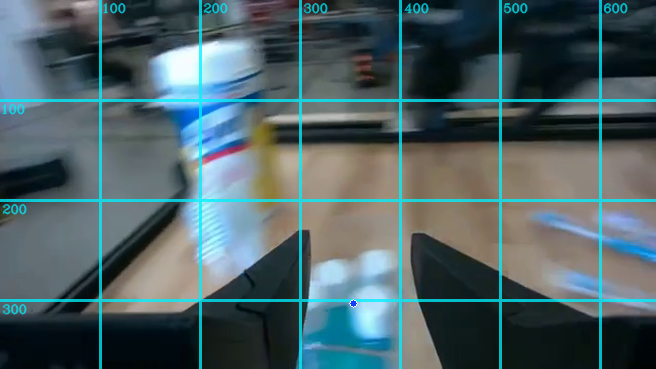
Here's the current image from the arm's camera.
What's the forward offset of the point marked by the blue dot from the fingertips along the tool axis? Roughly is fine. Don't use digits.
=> Fifteen centimetres
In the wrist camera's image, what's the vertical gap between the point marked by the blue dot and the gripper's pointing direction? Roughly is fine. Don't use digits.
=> Down by fifteen centimetres
